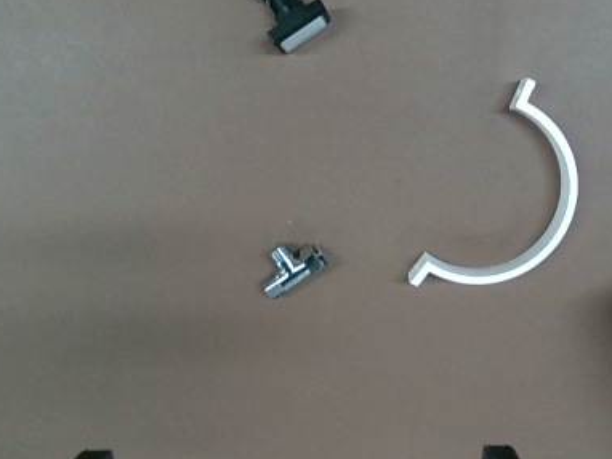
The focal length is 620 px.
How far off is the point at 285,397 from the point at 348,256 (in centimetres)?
14.5

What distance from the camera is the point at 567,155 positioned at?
1.627 ft

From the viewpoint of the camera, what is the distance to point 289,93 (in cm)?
52.5

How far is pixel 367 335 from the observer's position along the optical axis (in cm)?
55.5

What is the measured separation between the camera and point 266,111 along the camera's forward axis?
0.53m

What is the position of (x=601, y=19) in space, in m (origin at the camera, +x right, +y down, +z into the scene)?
(0.241, -0.171, 0.490)

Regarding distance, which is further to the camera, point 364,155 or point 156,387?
point 156,387

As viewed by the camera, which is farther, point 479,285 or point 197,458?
point 197,458

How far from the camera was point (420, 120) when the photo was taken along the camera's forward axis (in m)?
0.52

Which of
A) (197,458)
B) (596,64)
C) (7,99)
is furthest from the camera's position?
(197,458)

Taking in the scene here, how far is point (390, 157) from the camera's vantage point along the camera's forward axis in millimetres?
526

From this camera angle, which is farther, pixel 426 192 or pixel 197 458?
pixel 197 458

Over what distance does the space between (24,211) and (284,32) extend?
28.2cm

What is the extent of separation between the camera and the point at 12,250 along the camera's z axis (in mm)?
573

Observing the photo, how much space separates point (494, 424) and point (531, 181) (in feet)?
0.74

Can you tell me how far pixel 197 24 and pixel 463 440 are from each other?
1.435 feet

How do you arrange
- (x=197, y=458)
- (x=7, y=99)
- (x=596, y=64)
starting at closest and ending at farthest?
1. (x=596, y=64)
2. (x=7, y=99)
3. (x=197, y=458)

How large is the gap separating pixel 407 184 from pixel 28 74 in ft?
1.11

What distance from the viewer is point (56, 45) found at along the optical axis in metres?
0.54

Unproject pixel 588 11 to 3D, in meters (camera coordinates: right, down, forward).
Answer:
(0.230, -0.177, 0.490)

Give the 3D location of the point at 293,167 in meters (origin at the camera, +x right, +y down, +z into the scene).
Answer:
(-0.010, -0.054, 0.535)

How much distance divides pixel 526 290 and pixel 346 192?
17.9 cm

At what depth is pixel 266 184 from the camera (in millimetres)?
540
